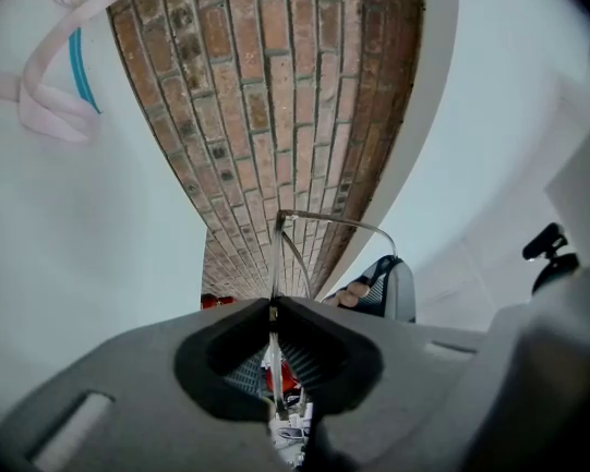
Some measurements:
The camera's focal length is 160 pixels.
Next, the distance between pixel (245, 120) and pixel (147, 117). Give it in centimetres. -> around 24.4 centimetres
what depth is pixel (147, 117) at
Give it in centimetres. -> around 23.7 centimetres
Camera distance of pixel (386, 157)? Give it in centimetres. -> around 55.0 centimetres
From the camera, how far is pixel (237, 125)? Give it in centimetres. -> around 33.9 centimetres
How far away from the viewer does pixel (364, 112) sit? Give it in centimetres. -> around 39.0 centimetres
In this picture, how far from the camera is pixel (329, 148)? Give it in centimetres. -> around 47.1 centimetres
